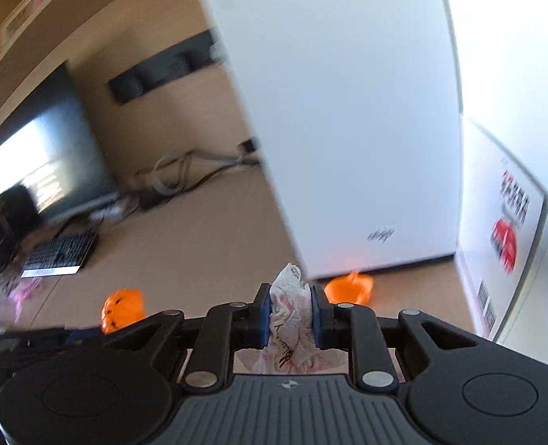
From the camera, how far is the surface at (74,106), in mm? about 598 millimeters
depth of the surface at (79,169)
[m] about 0.692 meters
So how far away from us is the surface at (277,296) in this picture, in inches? about 4.8 inches
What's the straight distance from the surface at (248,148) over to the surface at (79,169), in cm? about 46.7 centimeters
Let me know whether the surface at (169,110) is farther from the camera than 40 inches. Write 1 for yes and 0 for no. 0
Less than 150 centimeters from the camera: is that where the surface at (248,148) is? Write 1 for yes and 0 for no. 1
